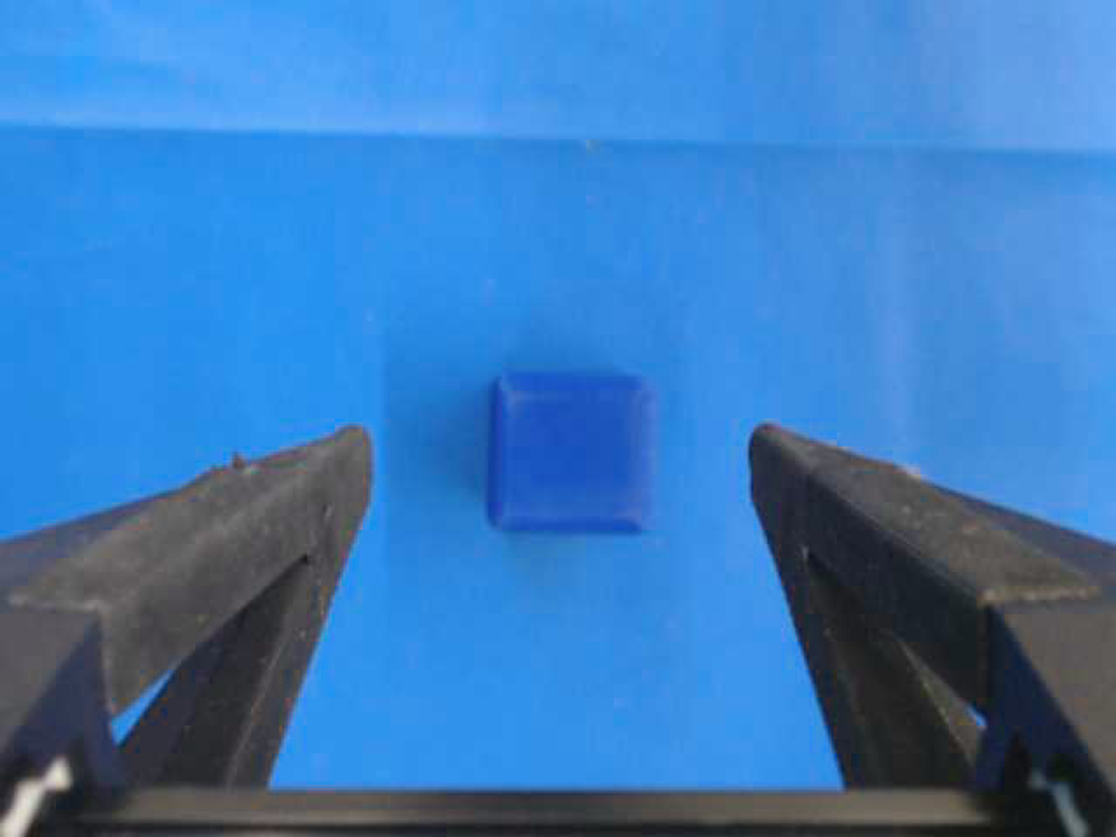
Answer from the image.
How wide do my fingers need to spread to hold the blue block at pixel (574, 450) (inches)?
1.5 in
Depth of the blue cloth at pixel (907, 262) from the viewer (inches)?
11.9 in
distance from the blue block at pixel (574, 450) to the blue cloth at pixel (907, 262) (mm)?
112 mm
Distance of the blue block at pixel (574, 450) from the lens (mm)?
263 mm
